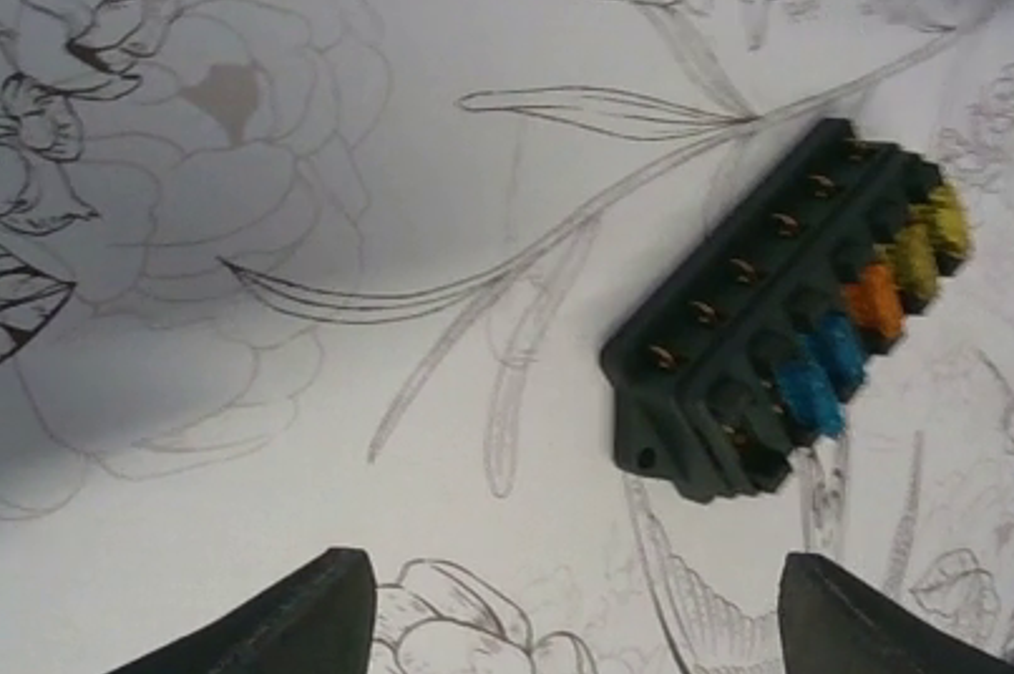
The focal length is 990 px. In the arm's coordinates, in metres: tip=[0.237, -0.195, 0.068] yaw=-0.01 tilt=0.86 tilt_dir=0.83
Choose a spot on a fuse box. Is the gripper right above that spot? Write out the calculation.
Fuse box: at (781, 323)
Going straight down, the gripper lands at: (361, 472)
Offset right in the image ≈ 0.092 m
Offset up in the image ≈ 0.025 m
Image right, in the arm's axes = (cos(yaw), sin(yaw)) = (cos(-0.01), sin(-0.01)) = (1.000, -0.010)
Image up, in the arm's axes = (-sin(yaw), cos(yaw)) = (0.010, 1.000)
Move = offset right × image right + offset up × image up = 0.092 × (1.000, -0.010) + 0.025 × (0.010, 1.000) = (0.092, 0.024) m
New position = tip + move = (0.237, -0.195) + (0.092, 0.024) = (0.329, -0.171) m
Length of the move = √(0.092² + 0.024²) = 0.095 m
Lined up (within 0.02 m)? 0.095 ≥ 0.02, so no
